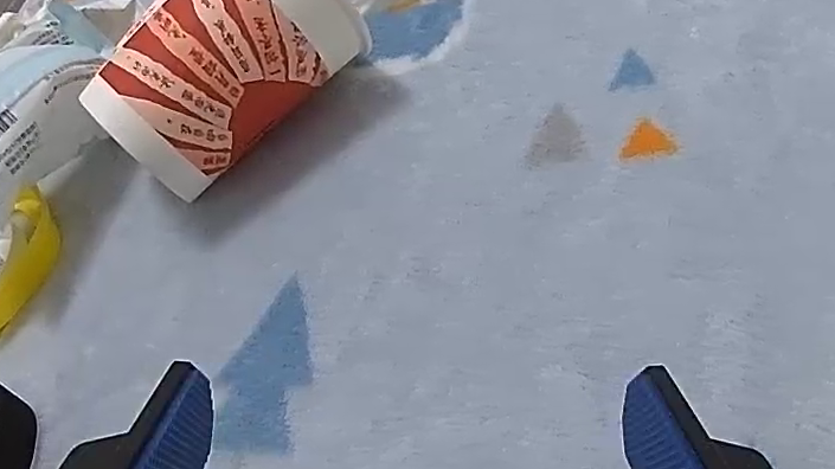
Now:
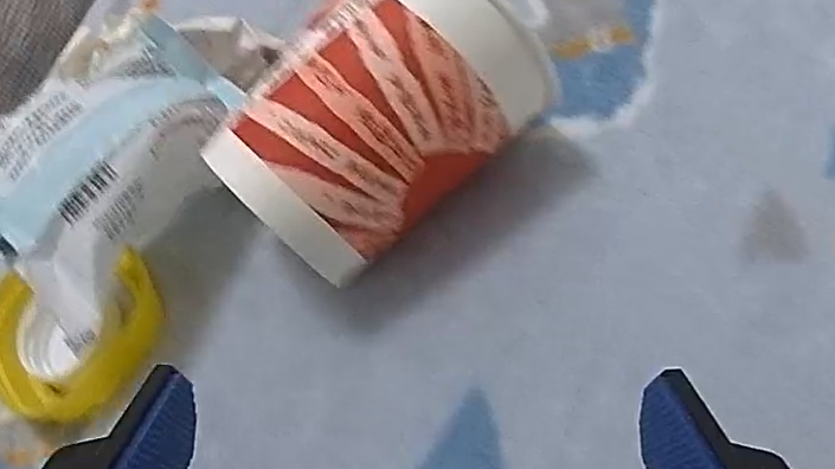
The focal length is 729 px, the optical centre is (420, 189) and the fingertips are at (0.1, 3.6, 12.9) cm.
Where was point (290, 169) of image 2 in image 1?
[140, 101]
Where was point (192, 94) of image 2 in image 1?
[84, 57]
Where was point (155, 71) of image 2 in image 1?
[56, 40]
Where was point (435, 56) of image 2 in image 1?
[251, 3]
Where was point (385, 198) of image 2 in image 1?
[214, 119]
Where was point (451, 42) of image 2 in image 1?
out of view
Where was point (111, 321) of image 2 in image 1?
[16, 246]
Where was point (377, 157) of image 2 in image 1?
[205, 86]
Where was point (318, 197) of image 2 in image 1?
[162, 122]
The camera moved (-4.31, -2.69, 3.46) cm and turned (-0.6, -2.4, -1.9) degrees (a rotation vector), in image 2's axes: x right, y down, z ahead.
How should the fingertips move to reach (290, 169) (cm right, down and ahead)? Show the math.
Same point in image 1: (140, 101)
Lens distortion: too large to triangulate
Depth by eye ≈ 17.4 cm
Right of the camera = (x - centre x) * depth / focal length = (290 - 420) * 17.4 / 729 = -3.1 cm
Down from the camera = (y - centre y) * depth / focal length = (169 - 189) * 17.4 / 729 = -0.5 cm
From the fingertips = (right, down, depth) - fingertips = (-3.1, -0.5, 17.4) - (0.1, 3.6, 12.9) = (-3.2, -4.1, 4.5) cm
Between the fingers? no
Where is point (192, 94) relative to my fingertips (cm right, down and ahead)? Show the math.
Same point in image 1: (84, 57)
Lens distortion: too large to triangulate
Depth by eye ≈ 21.1 cm
Right of the camera ≈ -6.9 cm
Down from the camera ≈ -2.9 cm
From the fingertips = (right, down, depth) - fingertips = (-6.9, -2.9, 21.1) - (0.1, 3.6, 12.9) = (-7.0, -6.5, 8.2) cm
Between the fingers? no
